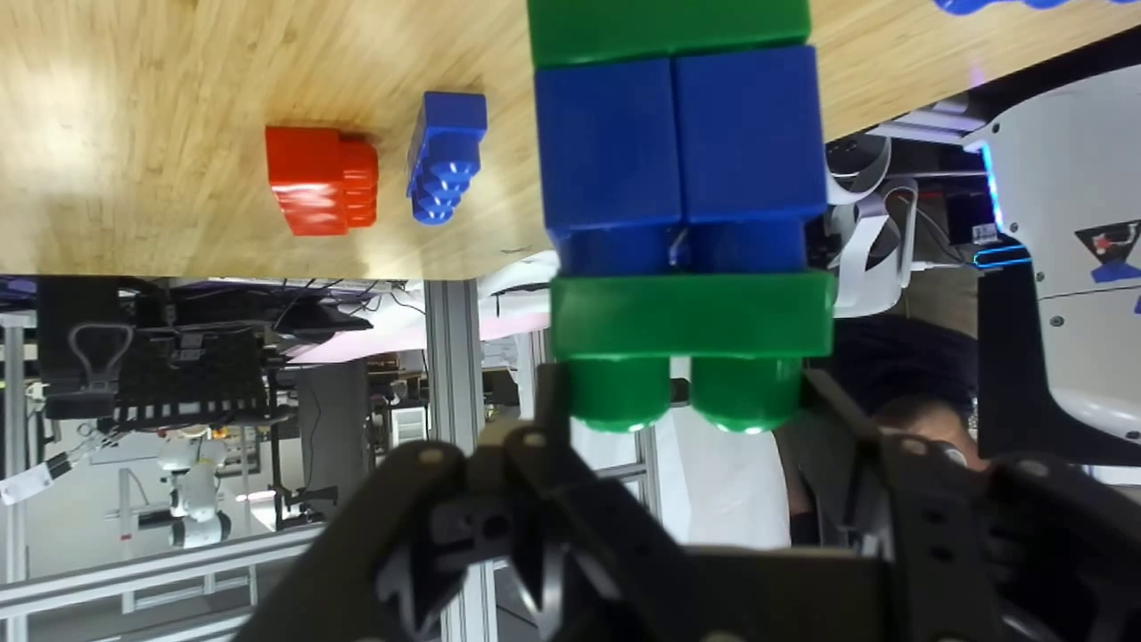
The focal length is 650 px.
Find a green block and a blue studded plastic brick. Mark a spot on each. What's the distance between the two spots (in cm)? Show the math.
Green block: pixel (584, 29), depth ~ 14.1 cm
Blue studded plastic brick: pixel (603, 103), depth ~ 14.3 cm
Offset in the image plane ~ 1.6 cm
Depth offset = 14.3 - 14.1 = 0.2 cm
Distance = sqrt(offset in the image plane**2 + depth offset**2) = sqrt(1.6**2 + 0.2**2) = 1.6 cm
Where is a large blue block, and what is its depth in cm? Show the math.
Location: (751, 132)
Opposite edges: (743, 51), (757, 220)
Span in pixels = sqrt((757 - 743)**2 + (220 - 51)**2) = 170 px
Actual span ~ 3.6 cm
Distance = focal length * actual span / span in pixels = 650 * 3.6 / 170 = 13.8 cm
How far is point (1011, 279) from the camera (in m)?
0.866
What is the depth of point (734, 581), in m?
0.086
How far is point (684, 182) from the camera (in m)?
0.144
